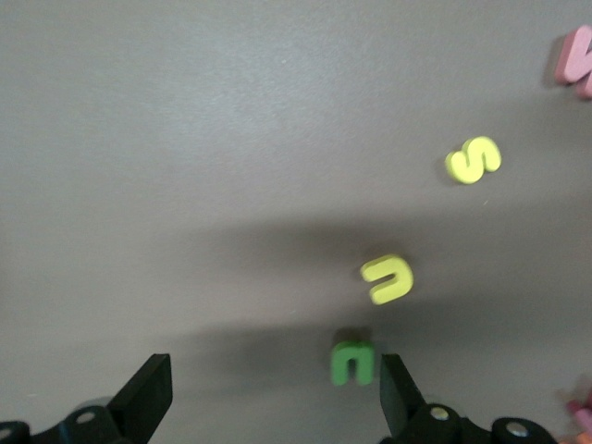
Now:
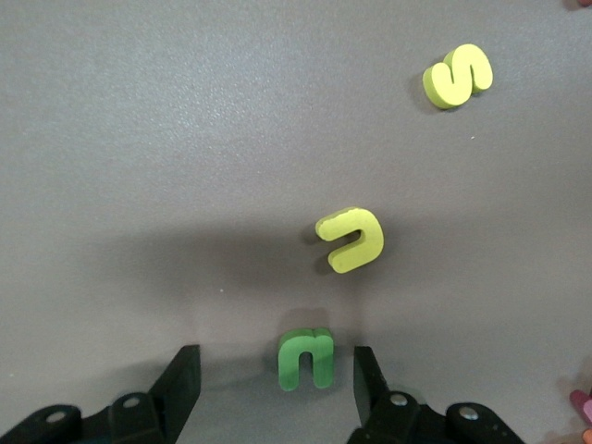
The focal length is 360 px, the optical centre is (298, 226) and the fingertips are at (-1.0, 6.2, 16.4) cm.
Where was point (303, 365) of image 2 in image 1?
[350, 367]
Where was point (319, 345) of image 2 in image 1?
[363, 354]
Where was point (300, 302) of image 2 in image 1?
[349, 322]
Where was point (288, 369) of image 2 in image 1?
[338, 370]
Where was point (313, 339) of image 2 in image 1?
[358, 349]
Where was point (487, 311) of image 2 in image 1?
[495, 335]
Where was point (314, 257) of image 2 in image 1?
[360, 290]
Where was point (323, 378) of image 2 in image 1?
[365, 378]
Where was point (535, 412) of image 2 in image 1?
[536, 415]
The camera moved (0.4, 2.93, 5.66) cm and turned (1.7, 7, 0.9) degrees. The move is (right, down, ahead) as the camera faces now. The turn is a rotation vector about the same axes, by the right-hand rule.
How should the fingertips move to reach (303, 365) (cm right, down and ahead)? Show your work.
Match in image 1: (350, 367)
Lens distortion: small
Without the rotation = (350, 367) rotated by (-1.7, -7, -0.9) degrees = (308, 377)
Parallax in y = 377 − 365 = 12 px
Pixels from centre = 377 − 226 = 151 px
Depth = (focal length × move down − pixels from centre × move ahead) ÷ parallax = (360 × 2.93 − 151 × 5.66) ÷ 12 = (1054.8 − 854.66) ÷ 12 = 200.14 ÷ 12 = 16.7 cm
Right of the camera = (x − centre x) × depth ÷ focal length = (303 − 298) × 16.7 ÷ 360 = 0.2 cm
Down from the camera = (y − centre y) × depth ÷ focal length = (365 − 226) × 16.7 ÷ 360 = 6.4 cm
Offset = (right, down, depth) − fingertips = (0.2, 6.4, 16.7) − (-1.0, 6.2, 16.4) = (1.2, 0.2, 0.3) cm
Is that point where the fingertips would close? yes
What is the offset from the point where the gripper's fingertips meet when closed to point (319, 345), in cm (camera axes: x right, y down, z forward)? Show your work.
Match in image 1: (363, 354)
Lens distortion: small
Without the rotation = (363, 354) rotated by (-1.7, -7, -0.9) degrees = (321, 363)
Parallax in y = 363 − 345 = 18 px
Pixels from centre = 363 − 226 = 137 px
Depth = (focal length × move down − pixels from centre × move ahead) ÷ parallax = (360 × 2.93 − 137 × 5.66) ÷ 18 = (1054.8 − 775.42) ÷ 18 = 279.38 ÷ 18 = 15.5 cm
Right of the camera = (x − centre x) × depth ÷ focal length = (319 − 298) × 15.5 ÷ 360 = 0.9 cm
Down from the camera = (y − centre y) × depth ÷ focal length = (345 − 226) × 15.5 ÷ 360 = 5.1 cm
Offset = (right, down, depth) − fingertips = (0.9, 5.1, 15.5) − (-1.0, 6.2, 16.4) = (1.9, -1.1, -0.9) cm
Is that point where the fingertips would close? maybe
